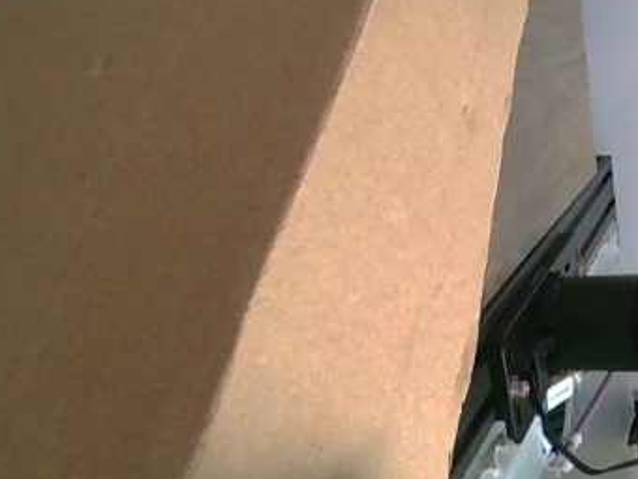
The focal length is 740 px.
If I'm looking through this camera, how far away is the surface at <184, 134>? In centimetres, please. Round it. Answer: 10 centimetres
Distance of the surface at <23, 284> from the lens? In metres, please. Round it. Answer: 0.10 metres
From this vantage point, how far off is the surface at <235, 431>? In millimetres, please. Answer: 77 millimetres
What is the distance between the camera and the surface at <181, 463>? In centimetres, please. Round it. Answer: 7 centimetres
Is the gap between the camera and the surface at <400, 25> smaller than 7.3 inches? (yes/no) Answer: Yes
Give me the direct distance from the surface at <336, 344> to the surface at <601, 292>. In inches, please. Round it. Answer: 15 inches
